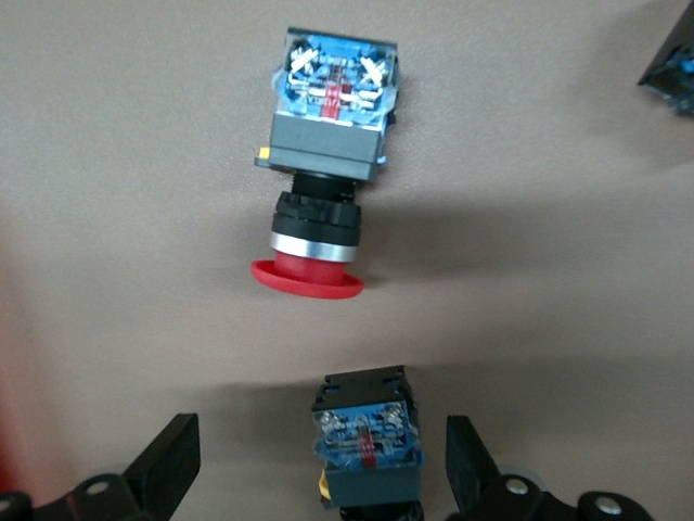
i need the depth for the spot at pixel column 278, row 428
No need to be exact. Tell me briefly.
Around 177 mm.
I'd like the distance from the camera to the spot at pixel column 297, row 192. No need to be exact. Tell me briefly.
Close to 133 mm.
Estimate how far the spot at pixel column 297, row 192 lies from the spot at pixel column 675, row 337 in the physical scene. No need to be exact. Answer in a sentence.
My estimate is 147 mm.
I'd like the distance from the camera to the spot at pixel column 593, row 351. No need to be exact. Tell me briefly.
Roughly 158 mm.
Range to the spot at pixel column 230, row 249? No need to be exact. Tell me briefly.
Around 163 mm.
How far does the spot at pixel column 98, row 141 sit from the spot at pixel column 278, row 428? No need to be exact. Tell me briefly.
Roughly 135 mm.
How far back from the lens is the spot at pixel column 675, row 337? No need to be exact. Tell me briefly.
Approximately 154 mm.
So how far away from us is the spot at pixel column 579, row 174 in this picture? No need to be exact. Answer in a sentence.
I'd estimate 146 mm.
